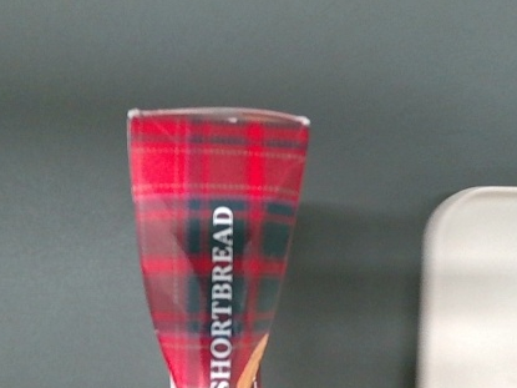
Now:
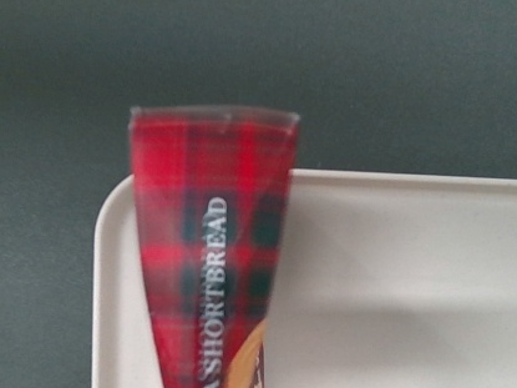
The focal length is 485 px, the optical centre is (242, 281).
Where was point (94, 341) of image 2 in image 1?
[426, 312]
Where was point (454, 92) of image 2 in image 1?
out of view
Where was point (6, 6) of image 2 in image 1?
[370, 78]
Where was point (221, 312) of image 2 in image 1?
moved
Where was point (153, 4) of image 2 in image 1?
[471, 72]
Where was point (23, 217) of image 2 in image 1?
[379, 228]
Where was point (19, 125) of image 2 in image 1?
[377, 162]
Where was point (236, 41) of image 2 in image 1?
out of view
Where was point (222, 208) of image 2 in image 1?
moved
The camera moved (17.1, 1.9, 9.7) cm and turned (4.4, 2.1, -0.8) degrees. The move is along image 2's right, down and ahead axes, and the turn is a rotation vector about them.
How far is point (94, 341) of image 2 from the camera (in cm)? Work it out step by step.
Same point in image 1: (426, 312)
Lens distortion: small
With the camera's turn undone = (426, 312) rotated by (-4.4, -2.1, 0.8) degrees = (407, 351)
Disparity in x = 407 - 94 = 313 px
Pixels from centre = 407 - 242 = 165 px
Depth = (focal length · move right - pixels from centre · move ahead) / disparity = (485 · 17.1 - 165 · 9.7) / 313 = (8293.5 - 1600.5) / 313 = 6693 / 313 = 21.4 cm
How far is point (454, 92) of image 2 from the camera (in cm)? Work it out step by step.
Same point in image 1: out of view, so can't triangulate
Depth by eye ≈ 22.6 cm
